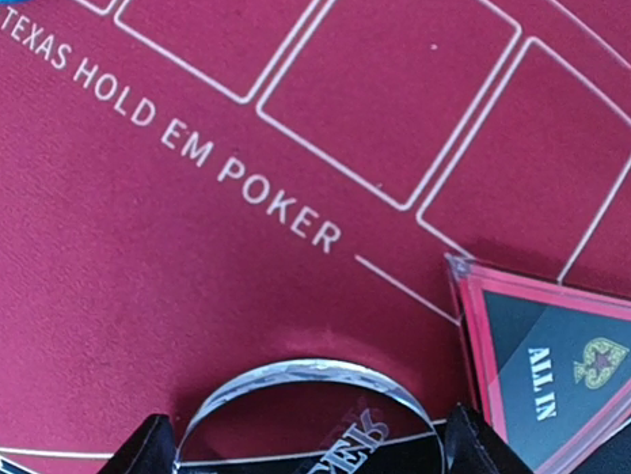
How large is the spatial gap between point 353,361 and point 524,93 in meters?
0.07

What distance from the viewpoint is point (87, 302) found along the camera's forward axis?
95 mm

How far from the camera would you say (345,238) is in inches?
3.59

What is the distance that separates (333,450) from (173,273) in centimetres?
4.8

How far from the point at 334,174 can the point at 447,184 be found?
0.02m

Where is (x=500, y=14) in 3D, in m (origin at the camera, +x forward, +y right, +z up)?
(0.082, 0.038, 0.044)

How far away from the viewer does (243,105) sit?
8.7 cm

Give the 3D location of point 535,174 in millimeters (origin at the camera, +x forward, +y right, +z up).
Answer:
(88, 45, 12)

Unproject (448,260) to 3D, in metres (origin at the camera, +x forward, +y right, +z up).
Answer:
(0.091, 0.027, -0.005)

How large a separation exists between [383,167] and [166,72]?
0.05 meters

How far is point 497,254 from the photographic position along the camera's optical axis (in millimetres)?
91

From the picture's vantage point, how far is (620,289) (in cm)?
9.2

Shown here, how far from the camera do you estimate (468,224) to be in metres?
0.09

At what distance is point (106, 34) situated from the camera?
85 mm

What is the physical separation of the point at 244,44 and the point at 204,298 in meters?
0.05

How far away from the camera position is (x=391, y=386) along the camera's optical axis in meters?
0.09

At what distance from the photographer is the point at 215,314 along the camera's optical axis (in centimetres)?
9.5

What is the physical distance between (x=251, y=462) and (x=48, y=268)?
0.06m
